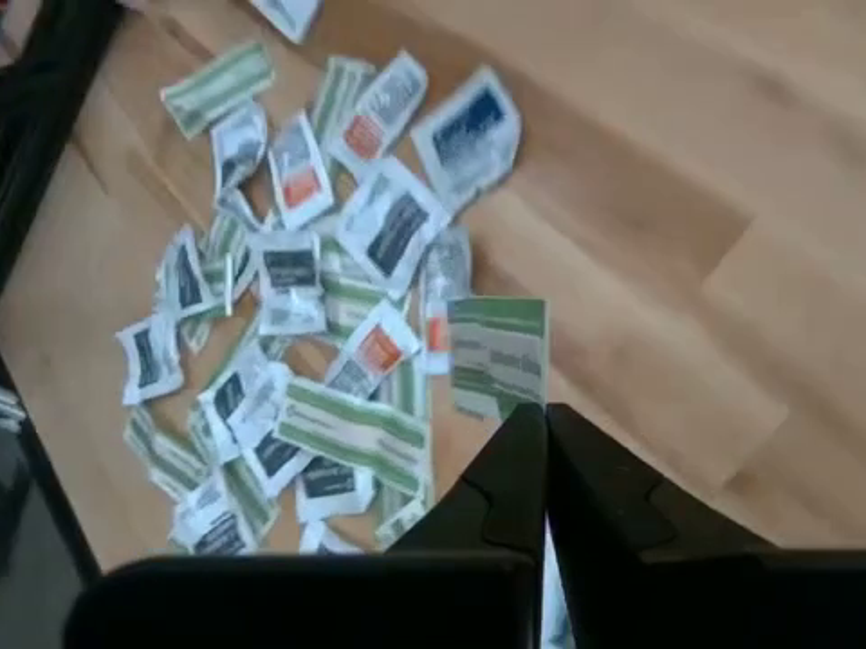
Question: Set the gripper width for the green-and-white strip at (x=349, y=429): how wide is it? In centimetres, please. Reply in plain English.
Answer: About 3.3 centimetres.

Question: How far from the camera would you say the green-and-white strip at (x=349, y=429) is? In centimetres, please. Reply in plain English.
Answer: 28.1 centimetres, roughly.

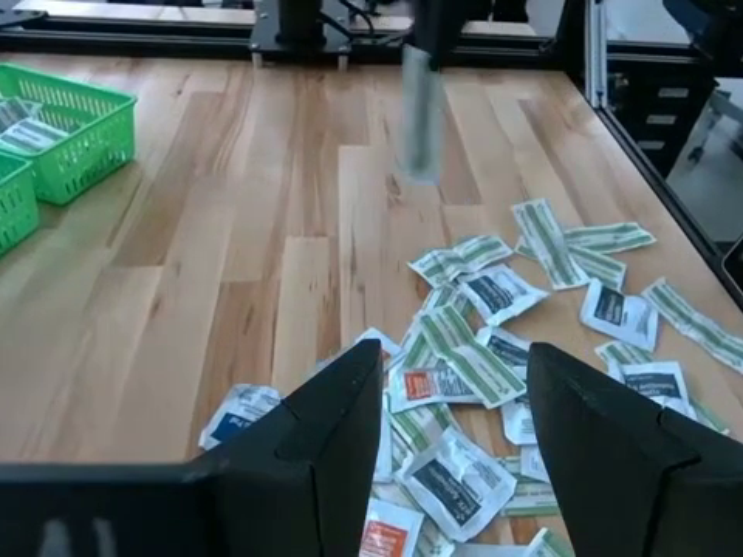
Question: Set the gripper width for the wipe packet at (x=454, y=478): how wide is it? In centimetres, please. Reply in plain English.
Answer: About 5.0 centimetres.

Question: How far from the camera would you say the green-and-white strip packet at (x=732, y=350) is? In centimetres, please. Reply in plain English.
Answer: 36.3 centimetres, roughly.

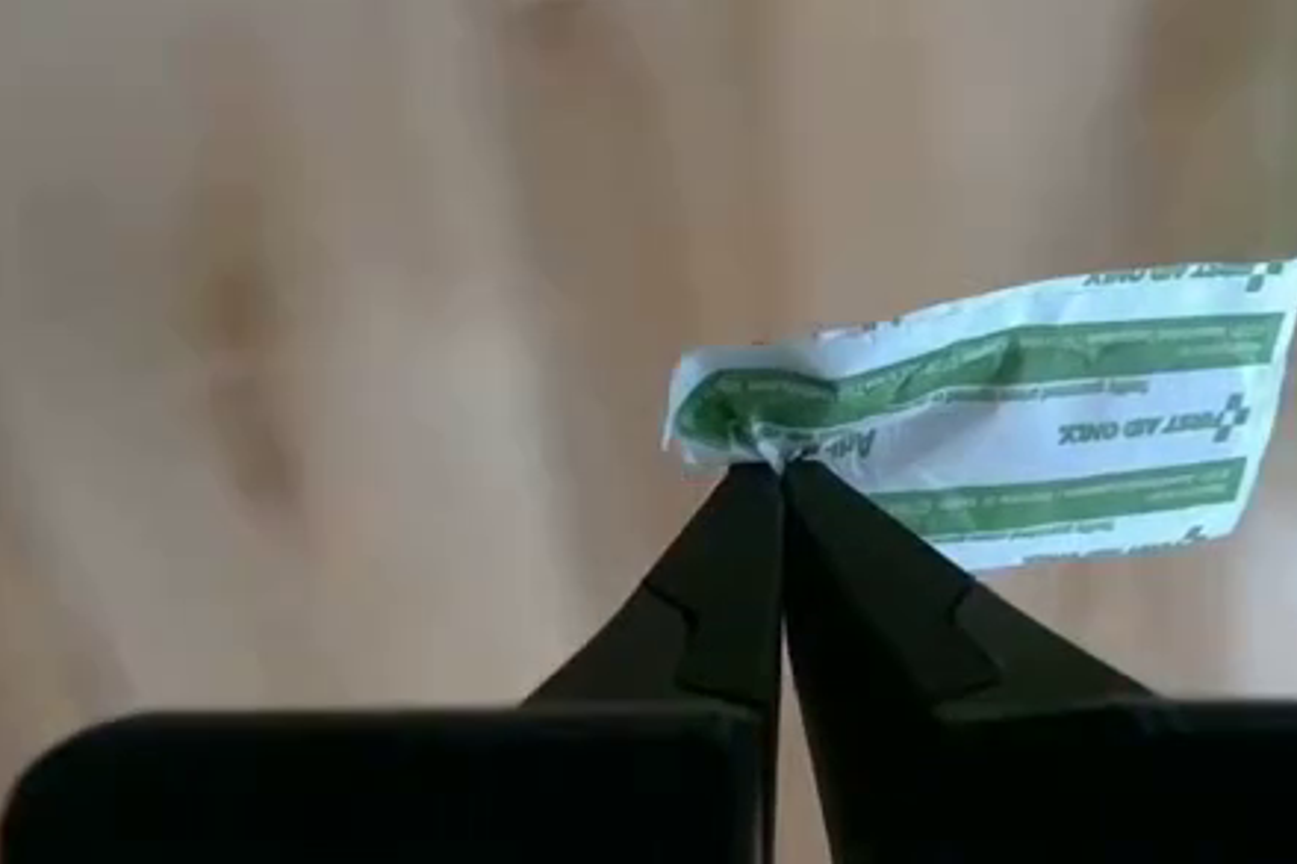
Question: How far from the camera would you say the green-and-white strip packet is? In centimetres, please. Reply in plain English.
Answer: 10.5 centimetres, roughly.

